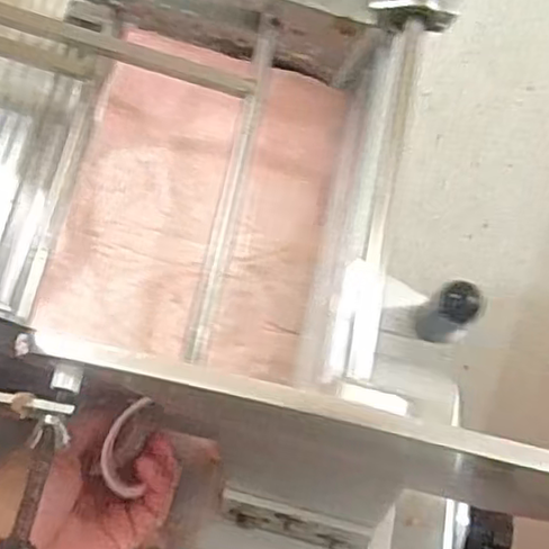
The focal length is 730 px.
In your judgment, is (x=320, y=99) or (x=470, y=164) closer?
(x=320, y=99)

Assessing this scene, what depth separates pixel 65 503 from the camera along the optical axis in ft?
1.248

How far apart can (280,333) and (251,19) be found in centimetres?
21.1

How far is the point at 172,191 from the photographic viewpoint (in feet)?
1.556

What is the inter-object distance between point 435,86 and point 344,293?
18.92 inches

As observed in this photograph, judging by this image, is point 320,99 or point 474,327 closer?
point 320,99

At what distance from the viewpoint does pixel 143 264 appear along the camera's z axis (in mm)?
460

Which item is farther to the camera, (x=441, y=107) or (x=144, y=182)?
(x=441, y=107)

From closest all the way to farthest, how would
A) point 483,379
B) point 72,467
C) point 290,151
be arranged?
point 72,467 → point 290,151 → point 483,379

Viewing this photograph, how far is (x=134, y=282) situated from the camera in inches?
17.88

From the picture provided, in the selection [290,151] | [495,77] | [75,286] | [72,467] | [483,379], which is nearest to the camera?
[72,467]

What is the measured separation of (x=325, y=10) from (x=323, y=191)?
118 mm

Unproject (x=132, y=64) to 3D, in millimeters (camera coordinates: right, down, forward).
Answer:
(-101, -149, 503)

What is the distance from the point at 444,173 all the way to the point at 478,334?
0.680 feet

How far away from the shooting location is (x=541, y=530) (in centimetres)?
117.6

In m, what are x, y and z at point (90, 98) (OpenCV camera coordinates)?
(-0.127, -0.122, 0.487)

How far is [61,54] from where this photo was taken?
511 millimetres

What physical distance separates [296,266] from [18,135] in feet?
0.704

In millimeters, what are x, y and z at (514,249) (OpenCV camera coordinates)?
(277, -31, 873)

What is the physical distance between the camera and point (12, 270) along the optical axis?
47.1 cm

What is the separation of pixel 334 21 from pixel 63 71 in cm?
19.9

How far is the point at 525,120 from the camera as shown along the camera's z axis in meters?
0.811

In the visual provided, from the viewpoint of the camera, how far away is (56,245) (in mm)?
452
